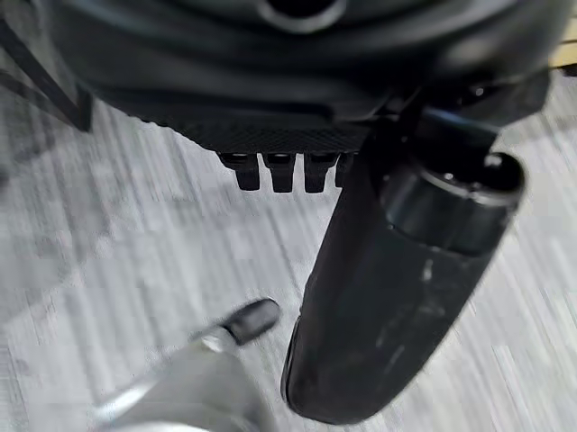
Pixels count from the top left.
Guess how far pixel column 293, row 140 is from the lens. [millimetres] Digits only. 72
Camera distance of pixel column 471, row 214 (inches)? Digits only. 1.7
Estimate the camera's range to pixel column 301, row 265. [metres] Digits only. 0.650
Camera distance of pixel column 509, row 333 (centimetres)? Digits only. 72.4
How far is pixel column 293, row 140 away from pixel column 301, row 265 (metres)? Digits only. 0.588
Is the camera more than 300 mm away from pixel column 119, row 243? yes
